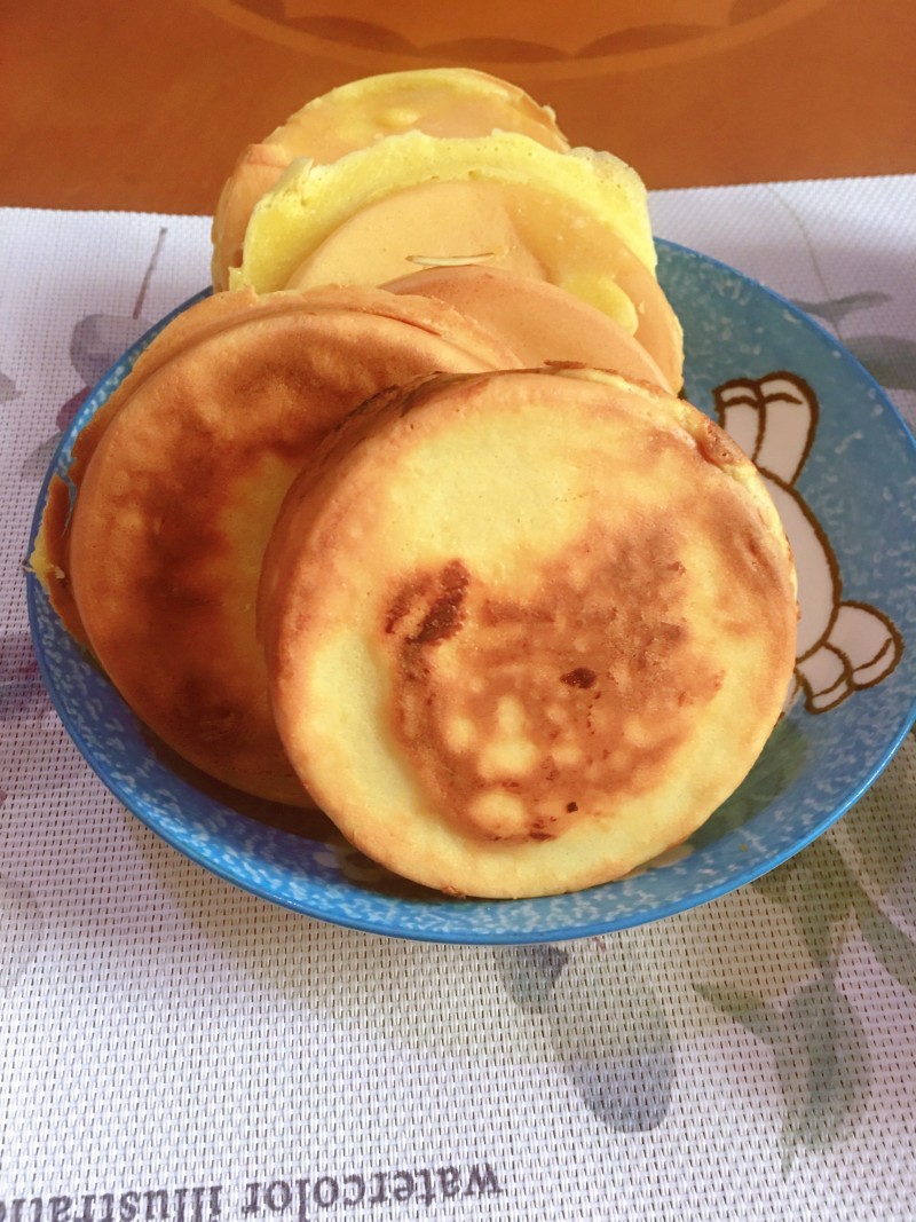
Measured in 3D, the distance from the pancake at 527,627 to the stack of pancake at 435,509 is 3 centimetres.
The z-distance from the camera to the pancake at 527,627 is 28 centimetres.
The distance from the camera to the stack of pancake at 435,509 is 27 centimetres.
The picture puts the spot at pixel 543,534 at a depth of 27 centimetres.
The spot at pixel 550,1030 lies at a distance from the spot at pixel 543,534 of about 10 centimetres.
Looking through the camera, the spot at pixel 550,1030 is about 29 centimetres away.
